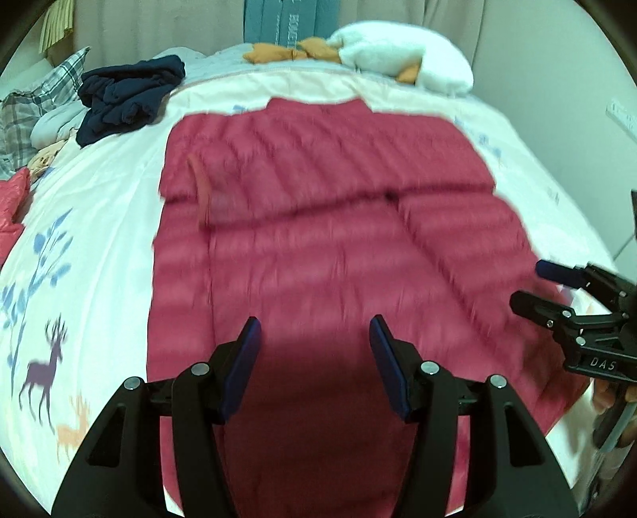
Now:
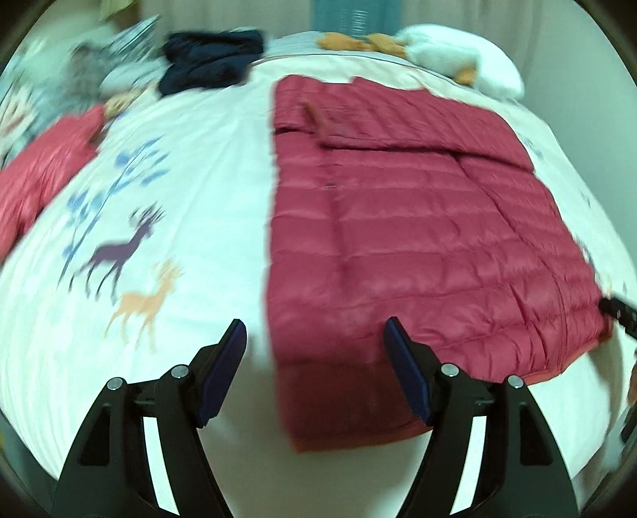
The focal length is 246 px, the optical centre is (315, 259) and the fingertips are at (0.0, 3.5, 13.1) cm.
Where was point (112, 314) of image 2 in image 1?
[56, 443]
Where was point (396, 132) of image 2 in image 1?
[299, 189]
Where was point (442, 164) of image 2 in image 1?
[369, 220]
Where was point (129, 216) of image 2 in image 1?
[44, 329]
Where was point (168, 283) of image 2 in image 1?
[83, 420]
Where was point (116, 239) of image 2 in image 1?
[39, 357]
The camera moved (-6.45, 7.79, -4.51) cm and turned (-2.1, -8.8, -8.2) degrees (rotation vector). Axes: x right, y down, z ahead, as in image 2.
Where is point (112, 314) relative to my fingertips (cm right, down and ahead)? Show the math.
Same point in image 1: (56, 443)
Lens distortion: too large to triangulate
Estimated depth ≈ 14.5 cm
Right of the camera ≈ -16.6 cm
Down from the camera ≈ 4.5 cm
Offset = (right, down, depth) - fingertips = (-16.6, 4.5, 14.5) - (0.0, 3.5, 13.1) = (-16.6, 1.0, 1.4) cm
Between the fingers? no
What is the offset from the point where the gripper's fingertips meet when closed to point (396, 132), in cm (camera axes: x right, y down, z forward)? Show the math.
Same point in image 1: (299, 189)
Lens distortion: too large to triangulate
Estimated depth ≈ 24.2 cm
Right of the camera ≈ 9.2 cm
Down from the camera ≈ -14.4 cm
Offset = (right, down, depth) - fingertips = (9.2, -14.4, 24.2) - (0.0, 3.5, 13.1) = (9.2, -17.9, 11.1) cm
Between the fingers? no
